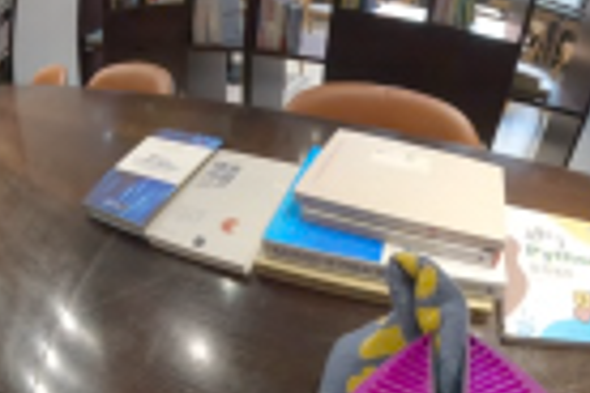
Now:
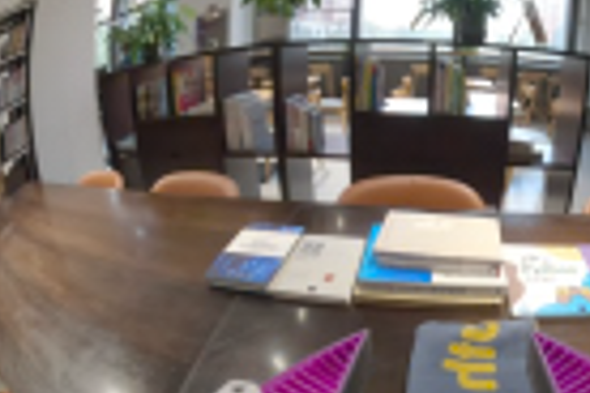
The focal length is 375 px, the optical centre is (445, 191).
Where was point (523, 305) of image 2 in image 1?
[523, 316]
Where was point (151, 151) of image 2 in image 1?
[116, 44]
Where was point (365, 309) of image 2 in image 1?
[275, 288]
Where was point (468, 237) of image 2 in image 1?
[453, 187]
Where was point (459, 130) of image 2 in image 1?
[459, 47]
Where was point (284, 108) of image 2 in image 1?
out of view
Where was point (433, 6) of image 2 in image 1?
out of view
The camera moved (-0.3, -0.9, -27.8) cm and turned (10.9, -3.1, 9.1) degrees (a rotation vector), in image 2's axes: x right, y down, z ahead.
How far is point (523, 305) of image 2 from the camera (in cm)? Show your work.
In image 1: (523, 316)
Lens distortion: too large to triangulate
Depth ~ 63.1 cm
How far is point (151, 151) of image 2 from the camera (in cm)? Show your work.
In image 1: (116, 44)
Lens distortion: too large to triangulate
Depth ~ 177.4 cm
